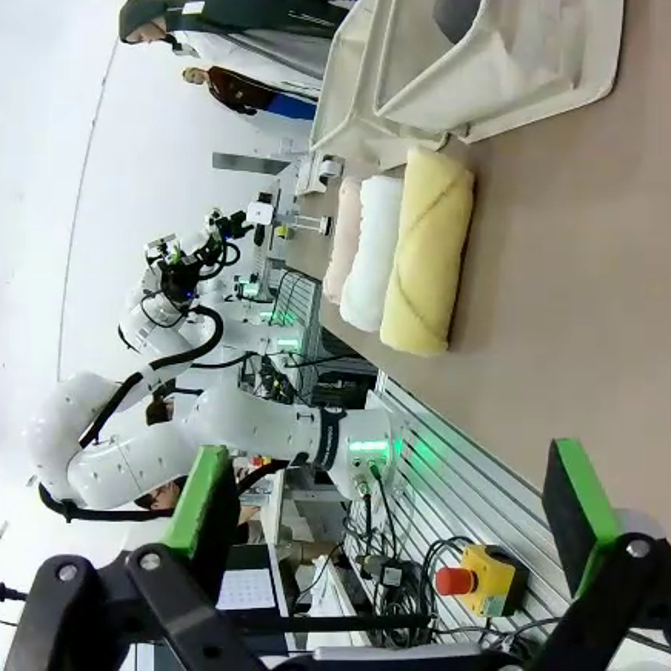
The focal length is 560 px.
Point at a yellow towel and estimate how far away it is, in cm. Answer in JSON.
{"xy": [437, 197], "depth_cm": 57.7}
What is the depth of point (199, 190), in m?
4.329
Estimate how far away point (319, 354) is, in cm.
205.2
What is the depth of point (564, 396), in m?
0.419
